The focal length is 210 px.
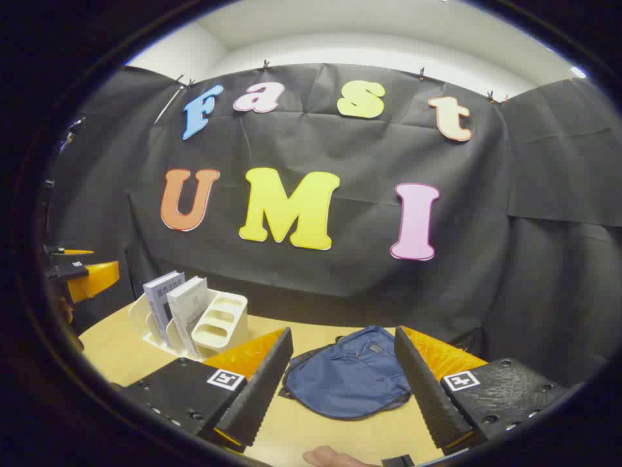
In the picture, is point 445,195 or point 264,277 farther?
point 264,277

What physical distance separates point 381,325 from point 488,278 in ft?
1.58

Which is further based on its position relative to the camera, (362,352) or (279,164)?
(279,164)

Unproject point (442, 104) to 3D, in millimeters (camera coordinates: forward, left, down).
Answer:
(590, -492, -622)

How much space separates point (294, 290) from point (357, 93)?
0.92 m

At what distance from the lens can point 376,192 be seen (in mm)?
685

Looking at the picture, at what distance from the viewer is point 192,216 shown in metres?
0.77

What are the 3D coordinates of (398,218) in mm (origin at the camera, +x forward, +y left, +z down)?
(670, -291, -63)

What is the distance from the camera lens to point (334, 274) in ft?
2.40

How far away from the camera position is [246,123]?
0.76 meters

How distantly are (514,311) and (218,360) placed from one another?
83.8 centimetres

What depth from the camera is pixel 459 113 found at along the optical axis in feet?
1.88

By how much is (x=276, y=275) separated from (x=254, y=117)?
0.74 m

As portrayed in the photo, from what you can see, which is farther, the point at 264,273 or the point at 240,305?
the point at 264,273

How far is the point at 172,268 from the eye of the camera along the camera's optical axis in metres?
0.77

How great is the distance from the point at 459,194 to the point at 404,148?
267 mm

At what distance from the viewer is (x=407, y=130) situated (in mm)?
641

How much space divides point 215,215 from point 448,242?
872mm

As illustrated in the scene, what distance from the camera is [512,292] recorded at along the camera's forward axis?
1.518 feet

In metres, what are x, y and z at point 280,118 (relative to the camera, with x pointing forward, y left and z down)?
(0.737, 0.139, -0.524)

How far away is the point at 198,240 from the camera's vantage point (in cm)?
77.4
